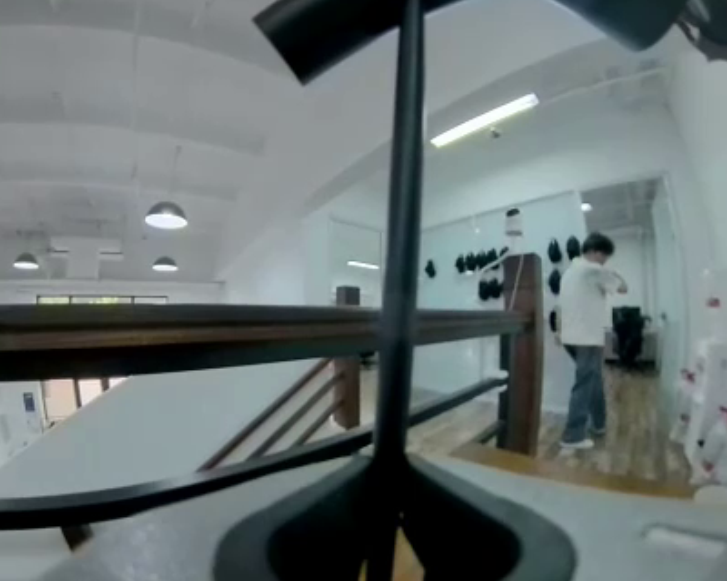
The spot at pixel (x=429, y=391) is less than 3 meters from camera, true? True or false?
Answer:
false
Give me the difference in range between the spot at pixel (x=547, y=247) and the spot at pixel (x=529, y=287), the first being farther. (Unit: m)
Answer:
1.82 meters
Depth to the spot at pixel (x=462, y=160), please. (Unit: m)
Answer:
3.84 meters
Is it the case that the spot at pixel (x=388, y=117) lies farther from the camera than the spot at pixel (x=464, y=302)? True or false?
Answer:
false
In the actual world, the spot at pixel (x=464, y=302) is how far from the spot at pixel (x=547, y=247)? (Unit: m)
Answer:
1.36 meters
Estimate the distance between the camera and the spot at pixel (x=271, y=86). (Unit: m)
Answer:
2.97 meters
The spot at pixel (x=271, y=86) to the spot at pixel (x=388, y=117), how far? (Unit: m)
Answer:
2.08 meters
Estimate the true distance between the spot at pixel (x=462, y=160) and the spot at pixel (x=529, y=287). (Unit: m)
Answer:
3.37 meters
